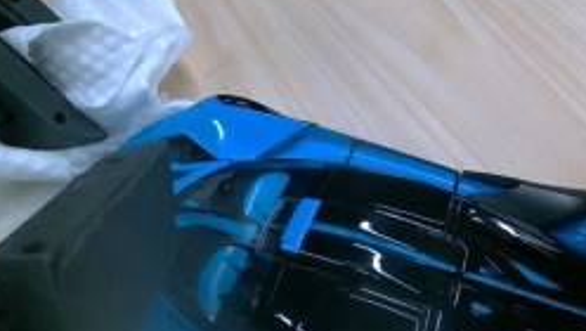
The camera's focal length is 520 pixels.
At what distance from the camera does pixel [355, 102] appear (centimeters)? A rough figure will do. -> 16 cm from the camera.
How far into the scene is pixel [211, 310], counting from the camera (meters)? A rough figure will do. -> About 0.10 m.
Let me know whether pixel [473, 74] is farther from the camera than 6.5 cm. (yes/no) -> Yes.
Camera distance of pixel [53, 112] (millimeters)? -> Its depth is about 124 mm.
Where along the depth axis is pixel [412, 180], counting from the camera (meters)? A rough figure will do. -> The depth is 0.10 m.
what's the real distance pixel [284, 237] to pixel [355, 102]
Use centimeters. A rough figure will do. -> Roughly 8 cm.
